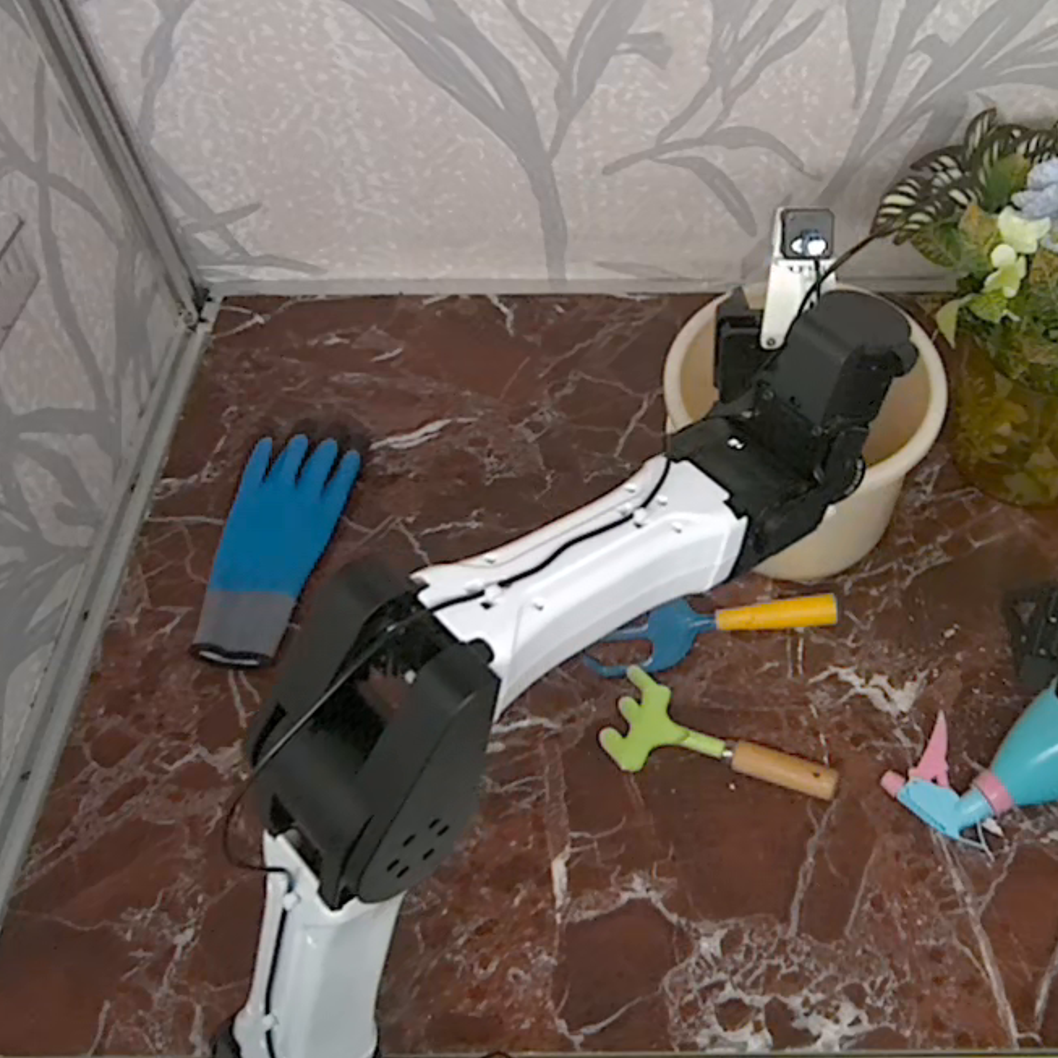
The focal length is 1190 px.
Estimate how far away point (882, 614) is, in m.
0.997
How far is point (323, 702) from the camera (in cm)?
51.4
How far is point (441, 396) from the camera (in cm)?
115.1
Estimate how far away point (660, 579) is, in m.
0.601
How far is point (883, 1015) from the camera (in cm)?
80.0
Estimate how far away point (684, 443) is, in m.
0.655
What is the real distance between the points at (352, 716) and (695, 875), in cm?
41.6
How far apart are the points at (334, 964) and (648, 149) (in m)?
0.778
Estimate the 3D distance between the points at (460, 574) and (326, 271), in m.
0.805
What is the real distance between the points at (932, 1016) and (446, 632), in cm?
50.3
